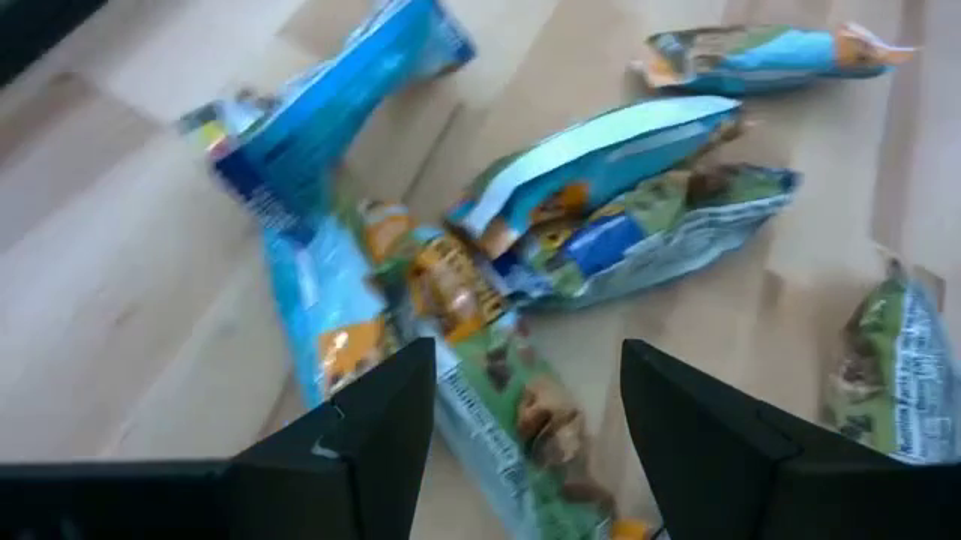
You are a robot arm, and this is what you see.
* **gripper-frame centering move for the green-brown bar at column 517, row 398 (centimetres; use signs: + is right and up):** -0.1, -2.7
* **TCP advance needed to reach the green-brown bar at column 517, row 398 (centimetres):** 2.4
